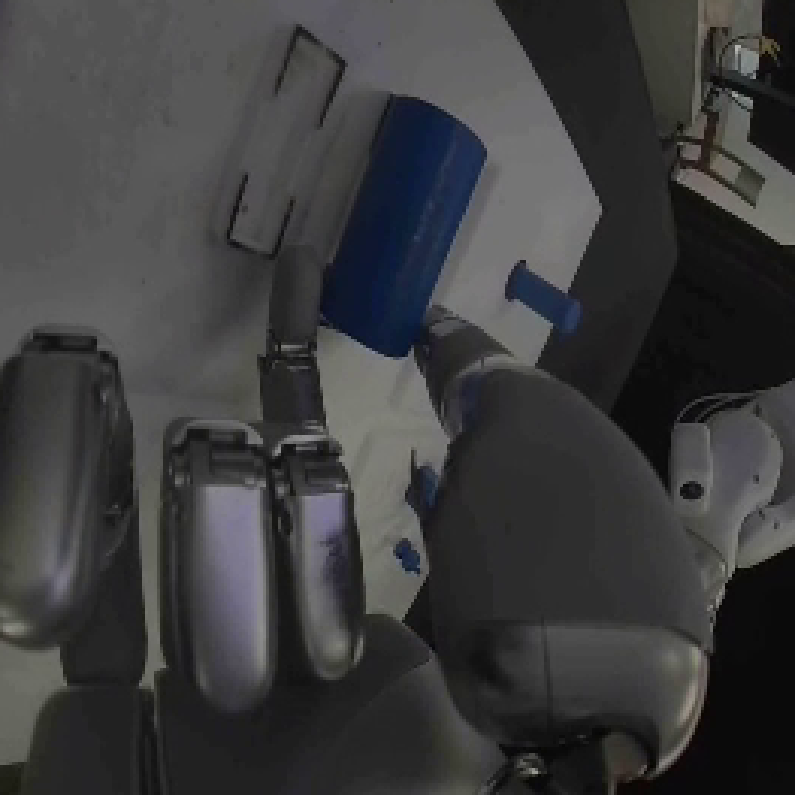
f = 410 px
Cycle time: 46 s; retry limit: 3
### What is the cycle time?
The cycle time is 46 seconds.

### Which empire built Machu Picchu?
The Inca Empire

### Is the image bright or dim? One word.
Dim

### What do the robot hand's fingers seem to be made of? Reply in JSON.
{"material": "metal and plastic"}

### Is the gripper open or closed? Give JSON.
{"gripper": "open"}

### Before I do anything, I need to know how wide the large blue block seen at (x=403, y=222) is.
Around 3.4 cm.

